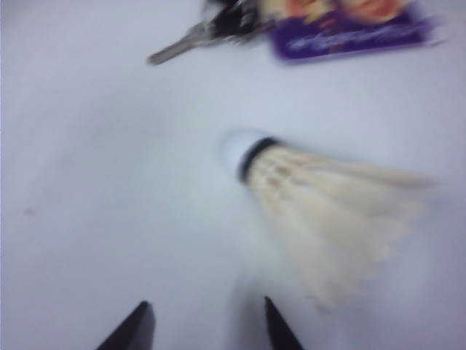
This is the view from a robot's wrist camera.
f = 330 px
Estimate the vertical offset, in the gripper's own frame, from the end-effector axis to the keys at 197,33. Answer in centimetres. It's 5.7 centimetres up.
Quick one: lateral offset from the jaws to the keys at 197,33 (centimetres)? 1.8 centimetres left or so.
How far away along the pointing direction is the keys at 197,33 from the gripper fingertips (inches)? Estimated 6.3 inches.
